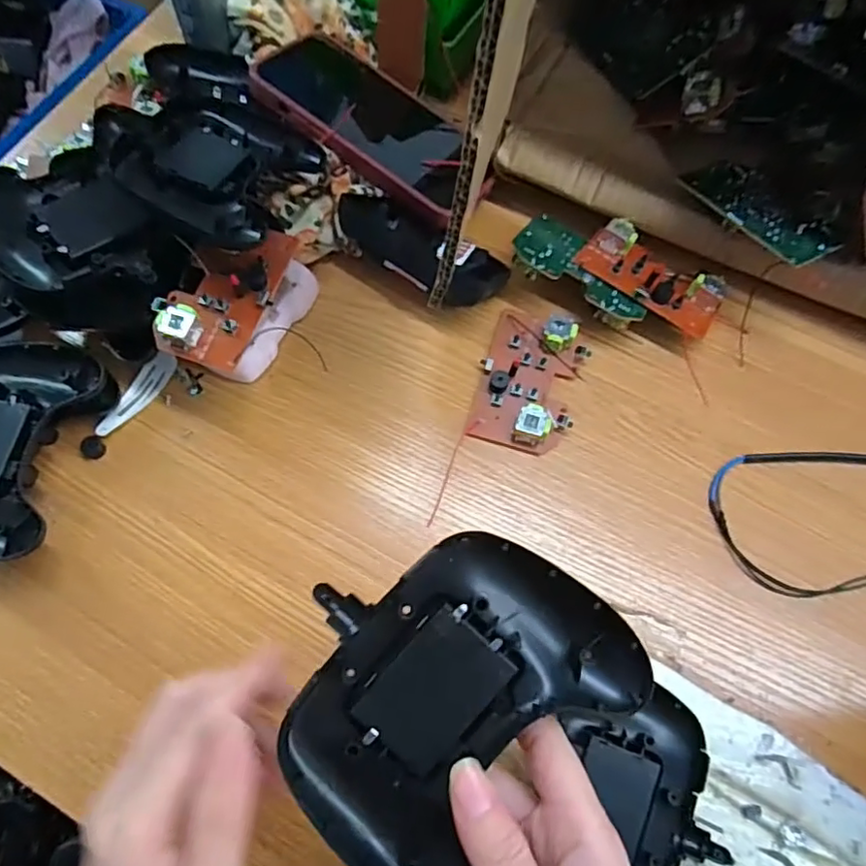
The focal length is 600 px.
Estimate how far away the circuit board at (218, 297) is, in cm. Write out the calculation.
Endpoints: (270, 231), (192, 365)
True span ≈ 8.7 cm
Apparent span = √((270 - 192)² + (365 - 231)²) = 155 px
Depth = focal length · true span / apparent span = 600 · 8.7 / 155 = 33.7 cm
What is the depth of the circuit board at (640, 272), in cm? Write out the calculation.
Endpoints: (590, 238), (714, 319)
True span ≈ 9.3 cm
Apparent span = √((714 - 590)² + (319 - 238)²) = 148 px
Depth = focal length · true span / apparent span = 600 · 9.3 / 148 = 37.7 cm
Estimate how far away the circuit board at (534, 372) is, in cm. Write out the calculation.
Endpoints: (556, 315), (522, 451)
True span ≈ 8.4 cm
Apparent span = √((556 - 522)² + (451 - 315)²) = 140 px
Depth = focal length · true span / apparent span = 600 · 8.4 / 140 = 36.0 cm
